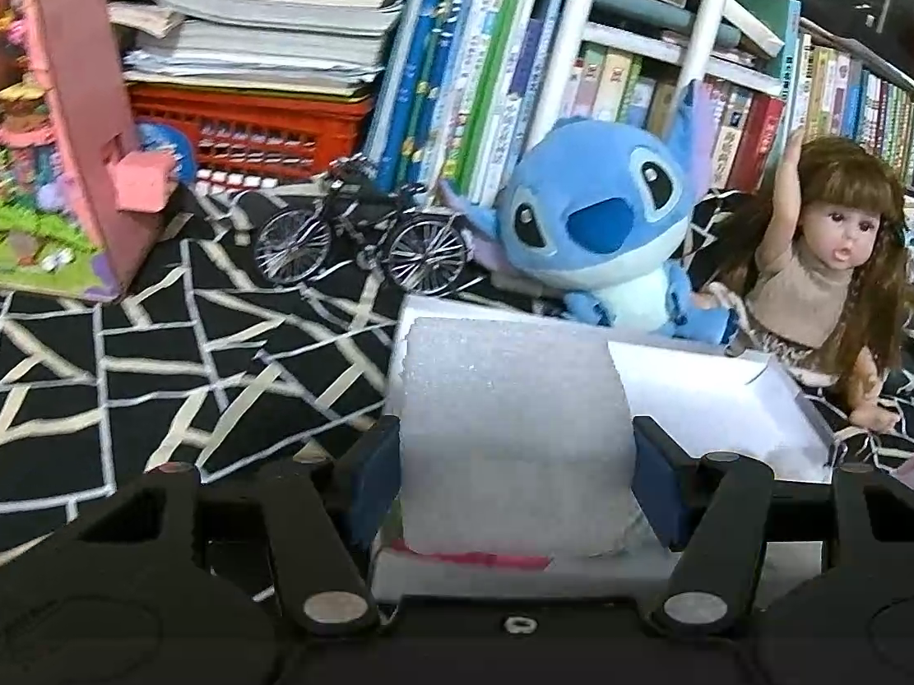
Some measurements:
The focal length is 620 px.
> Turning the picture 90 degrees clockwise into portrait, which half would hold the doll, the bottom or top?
Bottom.
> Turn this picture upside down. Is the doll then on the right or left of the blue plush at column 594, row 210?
Left.
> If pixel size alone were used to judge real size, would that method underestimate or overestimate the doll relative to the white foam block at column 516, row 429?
Underestimate.
